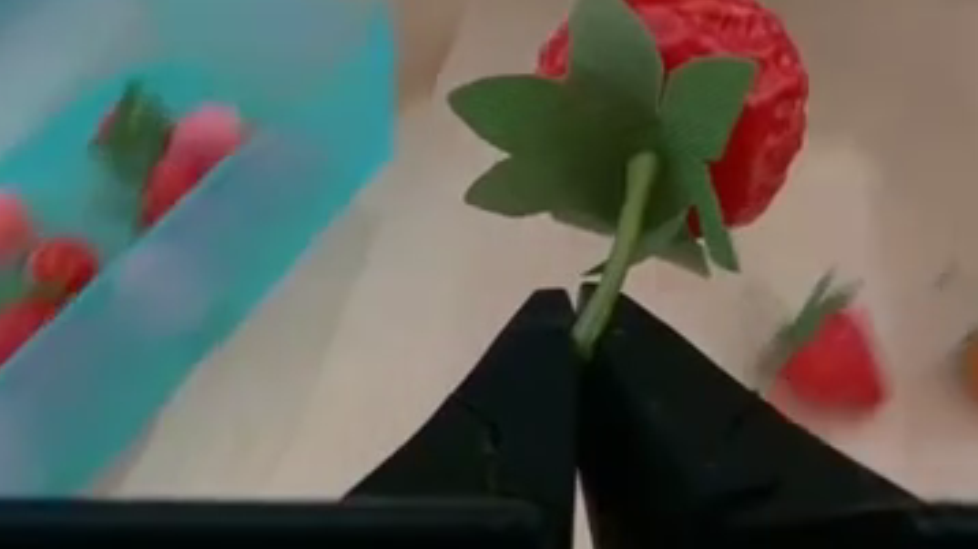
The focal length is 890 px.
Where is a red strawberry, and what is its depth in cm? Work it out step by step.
Location: (829, 372)
Edge pixels: (808, 298), (838, 411)
Apparent size = sqrt((838 - 808)**2 + (411 - 298)**2) = 117 px
Physical size ~ 3.5 cm
Distance = focal length * physical size / apparent size = 890 * 3.5 / 117 = 26.6 cm
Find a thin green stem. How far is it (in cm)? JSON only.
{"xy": [640, 167], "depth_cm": 10.0}
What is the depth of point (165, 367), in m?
0.30
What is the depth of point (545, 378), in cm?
7.8
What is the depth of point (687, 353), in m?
0.09
